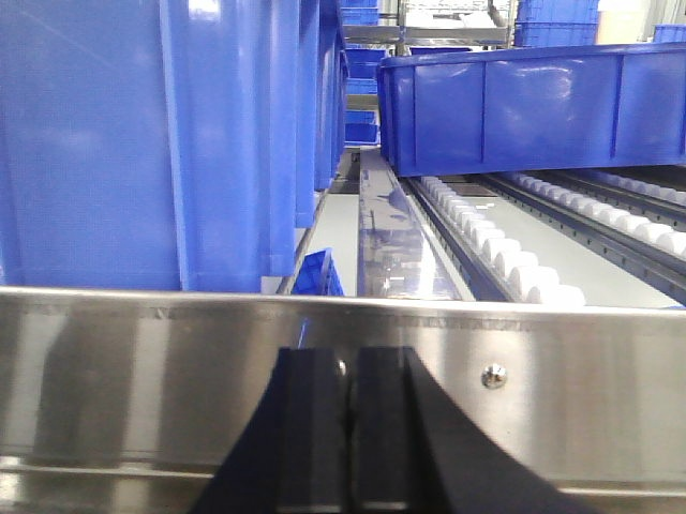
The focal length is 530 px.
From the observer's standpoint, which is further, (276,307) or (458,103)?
(458,103)

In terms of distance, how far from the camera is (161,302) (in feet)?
0.634

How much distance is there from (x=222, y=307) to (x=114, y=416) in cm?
5.9

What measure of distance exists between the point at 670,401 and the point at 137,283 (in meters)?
0.213

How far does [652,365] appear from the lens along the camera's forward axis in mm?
190

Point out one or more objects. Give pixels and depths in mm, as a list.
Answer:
- large blue plastic bin (536, 107): 764 mm

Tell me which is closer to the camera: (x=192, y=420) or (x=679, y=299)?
(x=192, y=420)

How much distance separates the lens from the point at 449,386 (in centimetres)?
19.7

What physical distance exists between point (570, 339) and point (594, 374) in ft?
0.053

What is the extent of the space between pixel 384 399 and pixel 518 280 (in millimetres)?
237

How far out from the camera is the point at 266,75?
0.226 m

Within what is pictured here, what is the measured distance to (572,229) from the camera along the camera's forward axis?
56.9 centimetres

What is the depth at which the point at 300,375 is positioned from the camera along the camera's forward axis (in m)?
0.095

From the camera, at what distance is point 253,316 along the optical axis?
19.7 cm

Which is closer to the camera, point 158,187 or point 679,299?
point 158,187

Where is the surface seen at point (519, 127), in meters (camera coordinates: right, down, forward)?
(0.261, -0.166, 0.773)

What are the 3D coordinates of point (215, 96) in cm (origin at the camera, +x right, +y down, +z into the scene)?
(-4.9, -5.7, 20.7)

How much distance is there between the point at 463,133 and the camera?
774mm
